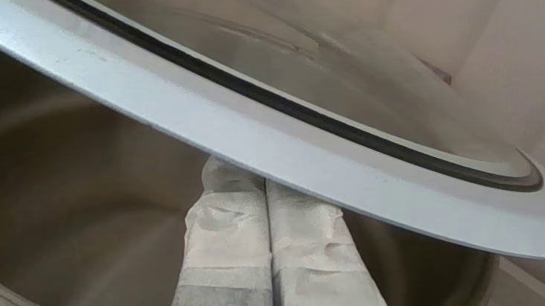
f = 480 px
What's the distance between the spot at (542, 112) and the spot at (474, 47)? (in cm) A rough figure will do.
7 centimetres.

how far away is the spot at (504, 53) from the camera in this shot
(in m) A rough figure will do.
0.37 metres.

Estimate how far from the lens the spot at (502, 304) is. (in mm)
394 millimetres.

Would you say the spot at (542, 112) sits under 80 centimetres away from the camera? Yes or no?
Yes.

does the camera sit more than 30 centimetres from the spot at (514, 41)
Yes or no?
Yes.

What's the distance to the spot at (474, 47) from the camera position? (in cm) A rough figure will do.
39 centimetres.

